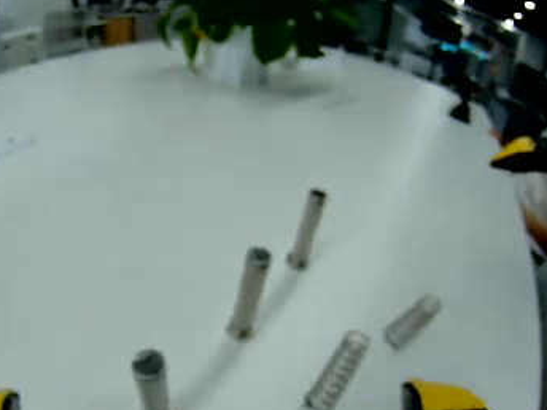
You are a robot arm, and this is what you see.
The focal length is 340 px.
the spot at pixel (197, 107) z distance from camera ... 48.7 cm
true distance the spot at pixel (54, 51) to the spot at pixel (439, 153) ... 288.5 cm
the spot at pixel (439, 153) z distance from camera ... 53.7 cm
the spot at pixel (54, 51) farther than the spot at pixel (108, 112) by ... 174.2 cm
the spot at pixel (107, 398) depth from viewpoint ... 12.9 cm
